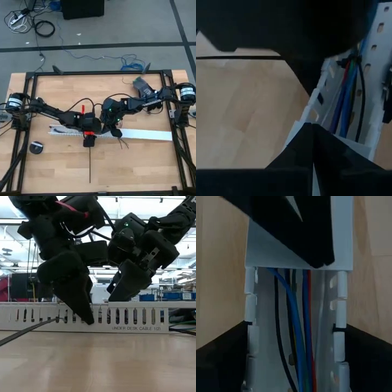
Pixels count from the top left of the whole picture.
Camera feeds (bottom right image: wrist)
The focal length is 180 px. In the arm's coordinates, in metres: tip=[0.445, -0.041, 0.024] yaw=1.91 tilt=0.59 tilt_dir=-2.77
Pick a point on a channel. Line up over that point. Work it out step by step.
Channel: at (250, 305)
Where the gripper would land: (292, 326)
Offset right in the picture ≈ -0.022 m
Offset up in the picture ≈ 0.009 m
Picture right, in the arm's axes = (cos(yaw), sin(yaw)) = (cos(1.91), sin(1.91)) = (-0.333, 0.943)
Picture up, in the arm's axes = (-sin(yaw), cos(yaw)) = (-0.943, -0.333)
Move = offset right × picture right + offset up × picture up = -0.022 × (-0.333, 0.943) + 0.009 × (-0.943, -0.333) = (-0.001, -0.024) m
Target = tip + move = (0.445, -0.041) + (-0.001, -0.024) = (0.444, -0.065) m
Length of the move = √((-0.001)² + (-0.024)²) = 0.024 m
Lined up already (within 0.02 m)? 0.024 ≥ 0.02, so no
